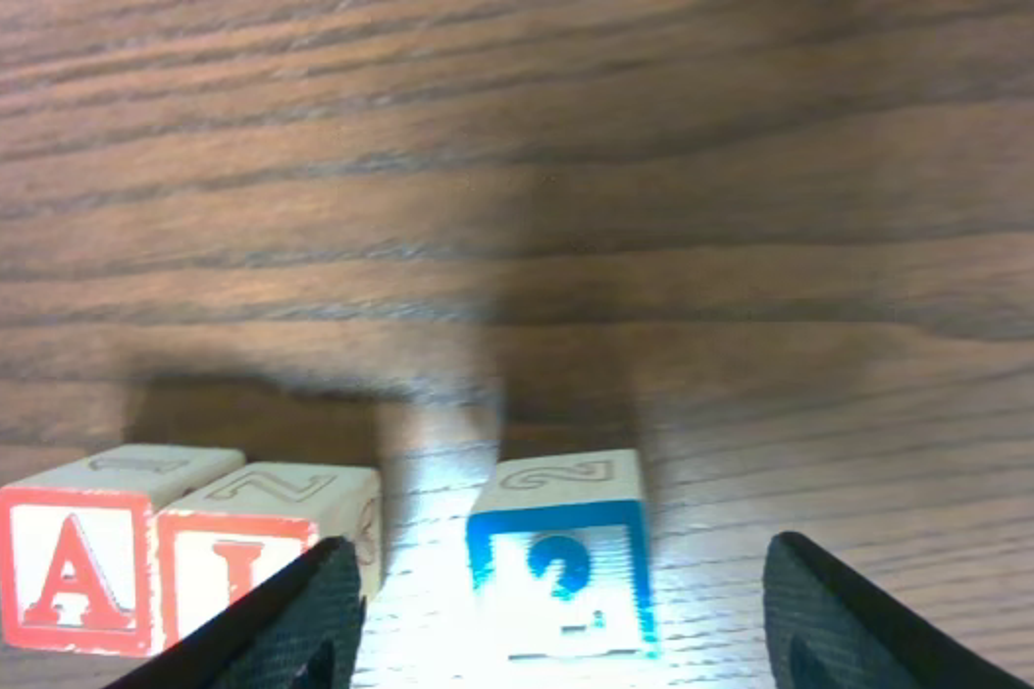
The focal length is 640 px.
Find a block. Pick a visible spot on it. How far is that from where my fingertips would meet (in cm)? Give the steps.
Where the fingertips would meet: at (552, 584), depth ≈ 9.5 cm
Block: at (556, 523), depth ≈ 10.3 cm
Forward = object depth − fingertip depth = 10.3 − 9.5 = 0.8 cm
Right of the fingertips ≈ 0.1 cm
Down from the fingertips ≈ -0.7 cm
Distance = √(forward² + right² + down²) = √(0.8² + 0.1² + (-0.7)²) = 1.1 cm
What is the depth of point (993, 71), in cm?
11.7
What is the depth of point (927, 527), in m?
0.13
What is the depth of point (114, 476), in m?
0.12
